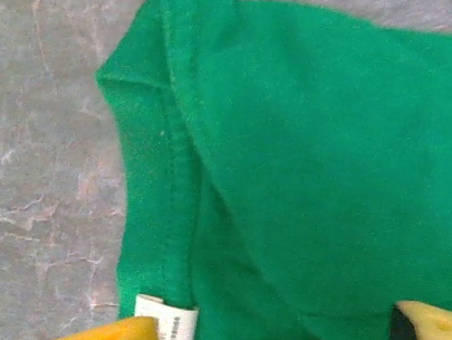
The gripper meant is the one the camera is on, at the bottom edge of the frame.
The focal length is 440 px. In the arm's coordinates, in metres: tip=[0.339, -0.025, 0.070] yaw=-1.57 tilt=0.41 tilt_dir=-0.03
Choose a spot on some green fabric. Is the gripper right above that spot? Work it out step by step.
Green fabric: at (332, 167)
Where the gripper would land: (273, 267)
Gap right in the picture ≈ 0.019 m
Gap up in the picture ≈ 0.031 m
Picture right, in the arm's axes = (cos(yaw), sin(yaw)) = (cos(-1.57), sin(-1.57)) = (0.001, -1.000)
Picture up, in the arm's axes = (-sin(yaw), cos(yaw)) = (1.000, 0.001)
Move = gap right × picture right + gap up × picture up = 0.019 × (0.001, -1.000) + 0.031 × (1.000, 0.001) = (0.031, -0.019) m
New position = tip + move = (0.339, -0.025) + (0.031, -0.019) = (0.370, -0.044) m
Length of the move = √(0.031² + (-0.019)²) = 0.036 m
Lined up (within 0.02 m)? 0.036 ≥ 0.02, so no
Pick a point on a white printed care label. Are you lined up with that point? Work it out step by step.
White printed care label: at (175, 323)
Where the gripper would land: (273, 267)
Gap right in the picture ≈ -0.032 m
Gap up in the picture ≈ -0.020 m
Picture right, in the arm's axes = (cos(yaw), sin(yaw)) = (cos(-1.57), sin(-1.57)) = (0.001, -1.000)
Picture up, in the arm's axes = (-sin(yaw), cos(yaw)) = (1.000, 0.001)
Move = gap right × picture right + gap up × picture up = -0.032 × (0.001, -1.000) + (-0.020) × (1.000, 0.001) = (-0.020, 0.032) m
New position = tip + move = (0.339, -0.025) + (-0.020, 0.032) = (0.319, 0.007) m
Length of the move = √((-0.020)² + 0.032²) = 0.038 m
Lined up (within 0.02 m)? 0.038 ≥ 0.02, so no
